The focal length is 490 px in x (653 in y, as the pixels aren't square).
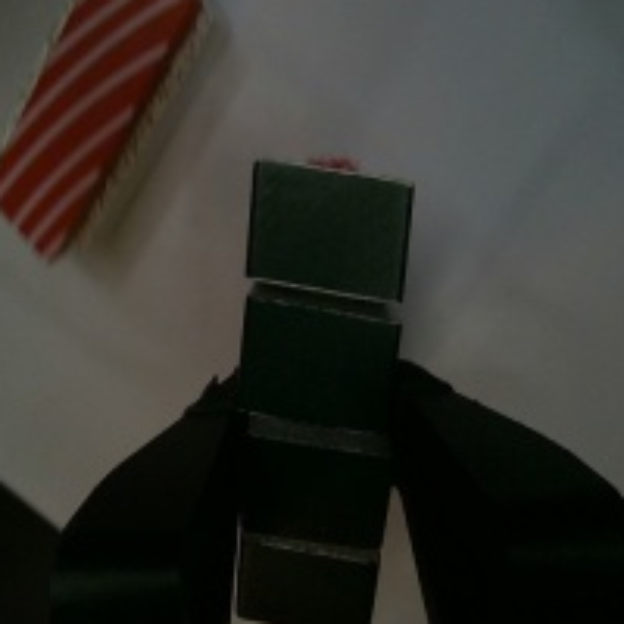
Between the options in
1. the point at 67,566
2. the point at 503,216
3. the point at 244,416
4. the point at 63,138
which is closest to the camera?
the point at 67,566

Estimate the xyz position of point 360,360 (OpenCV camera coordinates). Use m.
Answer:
(0.011, 0.008, 0.114)

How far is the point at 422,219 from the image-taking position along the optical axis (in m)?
0.172

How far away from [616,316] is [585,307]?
1.1cm

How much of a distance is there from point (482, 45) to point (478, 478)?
0.379ft

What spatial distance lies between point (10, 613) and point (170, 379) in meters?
0.141

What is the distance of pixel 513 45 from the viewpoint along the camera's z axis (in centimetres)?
15.7

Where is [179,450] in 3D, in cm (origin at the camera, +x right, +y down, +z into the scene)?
(-2.6, 2.0, 9.3)

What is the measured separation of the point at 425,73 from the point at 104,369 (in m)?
0.148

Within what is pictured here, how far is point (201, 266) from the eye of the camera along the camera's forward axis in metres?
0.184

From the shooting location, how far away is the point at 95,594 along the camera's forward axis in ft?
0.223

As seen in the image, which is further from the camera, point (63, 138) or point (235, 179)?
point (235, 179)

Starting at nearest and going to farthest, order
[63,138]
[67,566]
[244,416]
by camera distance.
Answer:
[67,566] < [244,416] < [63,138]

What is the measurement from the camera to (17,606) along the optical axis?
0.775 feet

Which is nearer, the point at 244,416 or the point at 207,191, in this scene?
the point at 244,416

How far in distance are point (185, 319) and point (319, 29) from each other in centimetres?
9.3

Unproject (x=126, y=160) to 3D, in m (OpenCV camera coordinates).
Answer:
(-0.060, -0.037, 0.157)

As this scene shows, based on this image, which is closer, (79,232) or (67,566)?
(67,566)

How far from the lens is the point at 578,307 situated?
0.574 feet

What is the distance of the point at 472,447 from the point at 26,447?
19.8 centimetres

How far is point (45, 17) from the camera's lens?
0.547ft

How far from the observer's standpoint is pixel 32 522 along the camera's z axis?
0.726ft

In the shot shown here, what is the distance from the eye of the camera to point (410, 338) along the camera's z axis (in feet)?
0.599
